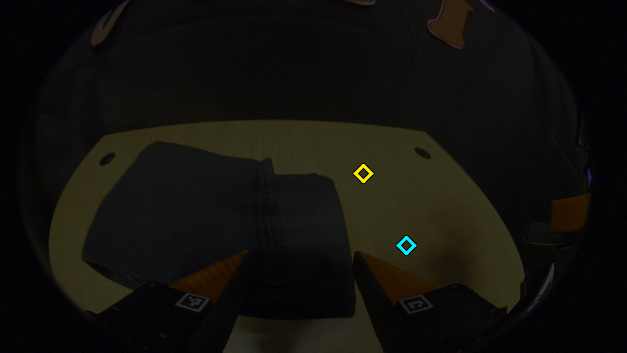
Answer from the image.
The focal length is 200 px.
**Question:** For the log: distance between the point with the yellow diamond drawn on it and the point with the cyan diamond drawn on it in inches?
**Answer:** 7.1

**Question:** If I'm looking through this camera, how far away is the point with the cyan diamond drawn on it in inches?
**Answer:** 9.7

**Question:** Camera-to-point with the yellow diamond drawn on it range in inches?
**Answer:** 14.5

